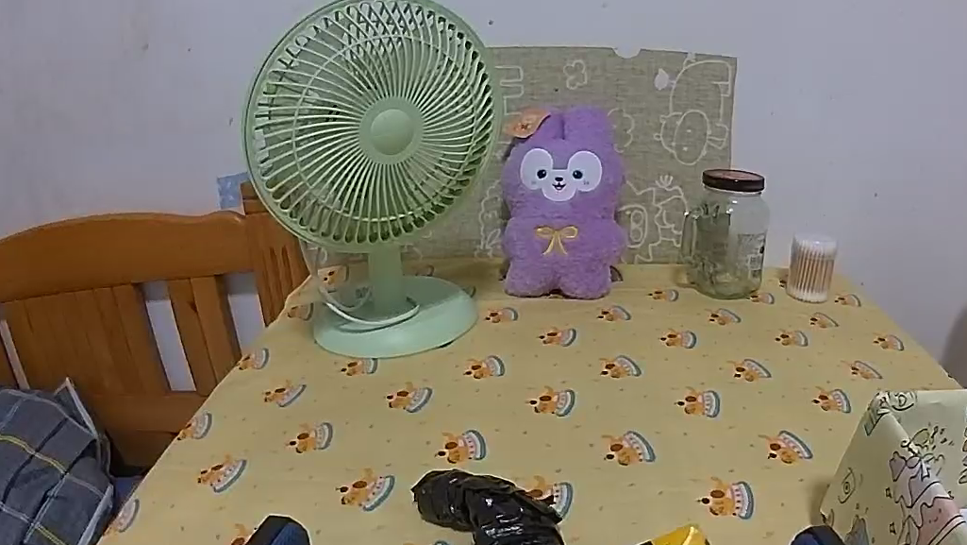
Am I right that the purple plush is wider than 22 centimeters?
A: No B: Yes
A
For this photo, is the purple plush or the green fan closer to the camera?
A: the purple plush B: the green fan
B
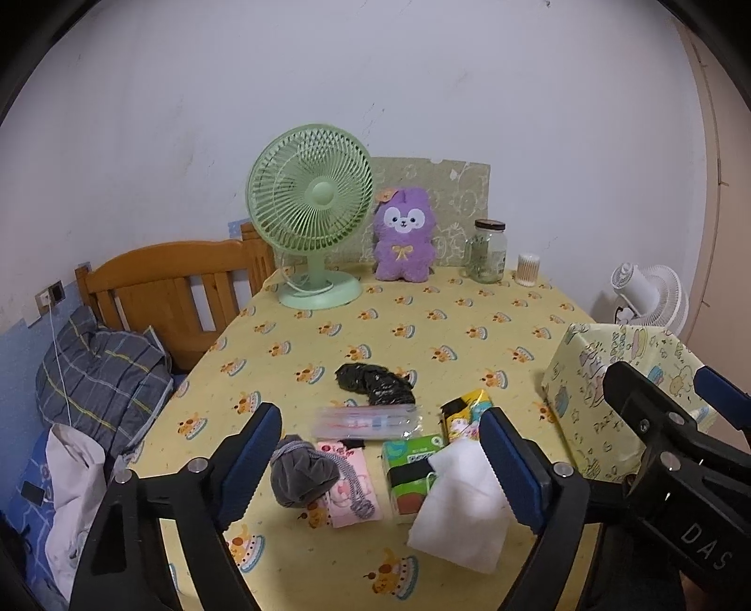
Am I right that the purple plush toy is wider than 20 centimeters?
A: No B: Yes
A
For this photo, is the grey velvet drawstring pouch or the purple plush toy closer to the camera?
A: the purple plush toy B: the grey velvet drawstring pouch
B
